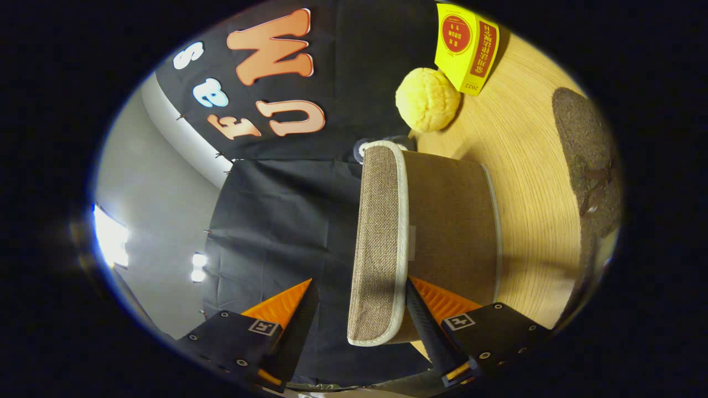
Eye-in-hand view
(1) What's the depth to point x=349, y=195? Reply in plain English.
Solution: Looking through the camera, point x=349, y=195 is about 1038 millimeters away.
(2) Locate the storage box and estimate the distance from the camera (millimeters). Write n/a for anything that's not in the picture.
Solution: x=451, y=221, 179 millimeters
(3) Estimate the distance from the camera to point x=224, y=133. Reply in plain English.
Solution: The depth at point x=224, y=133 is 818 millimeters.
